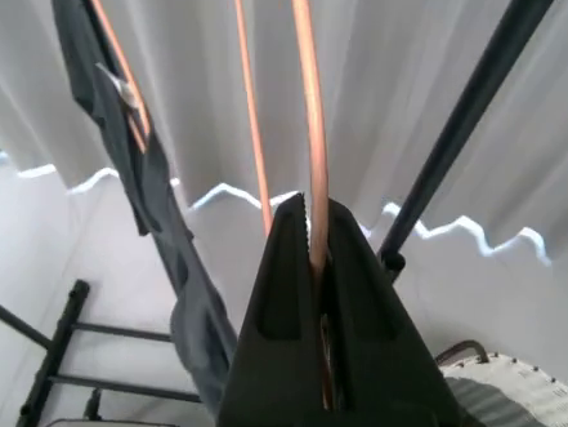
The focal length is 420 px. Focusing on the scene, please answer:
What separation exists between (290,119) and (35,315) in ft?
2.949

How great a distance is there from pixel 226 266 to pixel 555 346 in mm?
1011

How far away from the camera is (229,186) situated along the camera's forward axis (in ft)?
4.527

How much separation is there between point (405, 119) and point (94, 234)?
98.4 cm

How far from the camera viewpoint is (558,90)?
2.979 feet

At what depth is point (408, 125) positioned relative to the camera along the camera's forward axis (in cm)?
105.8

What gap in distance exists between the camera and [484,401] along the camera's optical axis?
0.869 meters

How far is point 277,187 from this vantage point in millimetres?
1341

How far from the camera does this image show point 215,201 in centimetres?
138.6

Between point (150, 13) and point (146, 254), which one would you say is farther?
point (146, 254)

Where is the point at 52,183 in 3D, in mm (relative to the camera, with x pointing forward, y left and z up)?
(1377, 780, 100)

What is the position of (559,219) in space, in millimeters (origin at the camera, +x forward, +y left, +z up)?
(1283, -848, -20)

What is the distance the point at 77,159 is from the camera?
133.2 centimetres

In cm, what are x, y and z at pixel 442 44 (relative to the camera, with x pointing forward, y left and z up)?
(85.0, -32.1, 34.2)

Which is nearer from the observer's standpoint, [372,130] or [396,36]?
[396,36]

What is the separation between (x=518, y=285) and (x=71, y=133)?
57.60 inches

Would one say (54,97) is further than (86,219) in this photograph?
No

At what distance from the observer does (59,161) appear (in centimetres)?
130.5

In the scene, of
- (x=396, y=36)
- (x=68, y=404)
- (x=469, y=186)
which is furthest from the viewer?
(x=469, y=186)

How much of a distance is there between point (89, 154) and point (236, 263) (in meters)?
0.595

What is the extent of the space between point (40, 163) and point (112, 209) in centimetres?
30.2

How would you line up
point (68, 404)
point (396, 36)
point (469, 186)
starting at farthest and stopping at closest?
point (469, 186), point (68, 404), point (396, 36)

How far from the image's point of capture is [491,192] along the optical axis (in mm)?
1235
